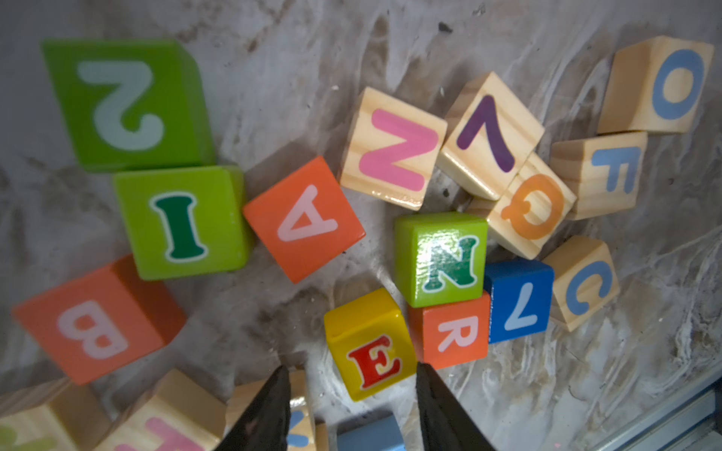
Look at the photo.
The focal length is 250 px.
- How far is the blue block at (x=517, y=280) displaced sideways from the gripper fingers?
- 0.066 metres to the right
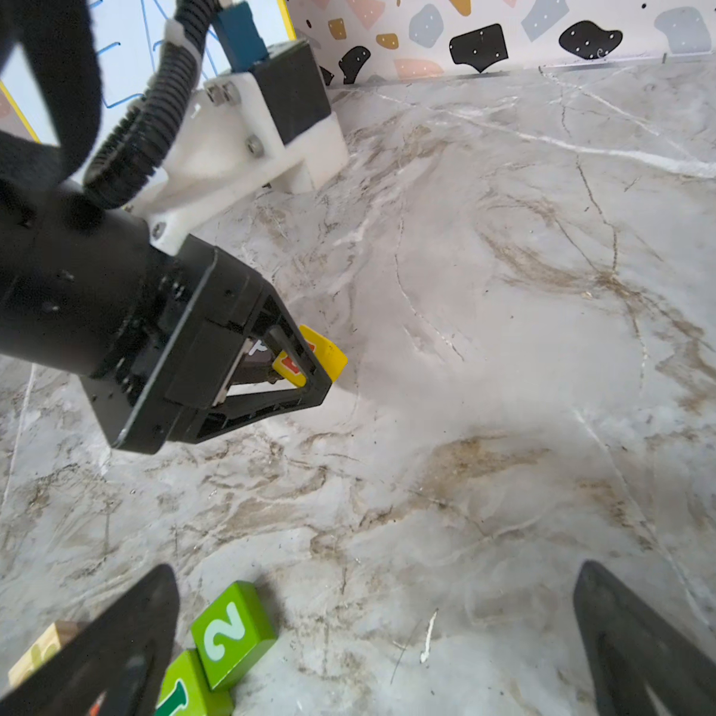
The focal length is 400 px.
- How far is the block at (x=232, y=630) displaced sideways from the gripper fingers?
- 0.067 metres to the left
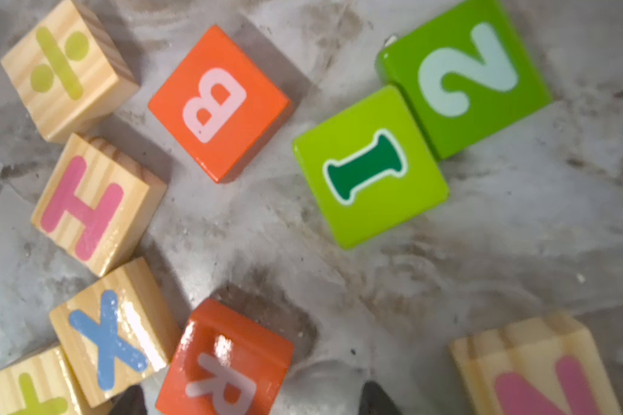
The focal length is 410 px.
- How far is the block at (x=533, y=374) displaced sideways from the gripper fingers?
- 0.065 metres to the right
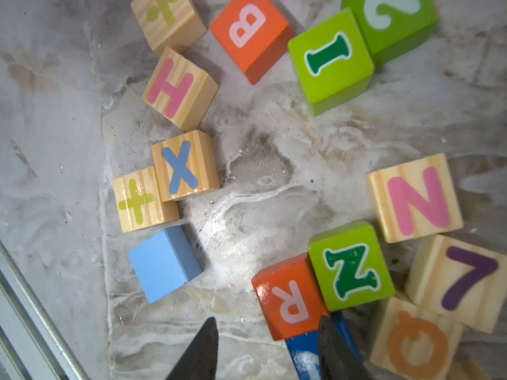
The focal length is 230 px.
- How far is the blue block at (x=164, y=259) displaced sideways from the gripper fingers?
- 0.057 metres to the left
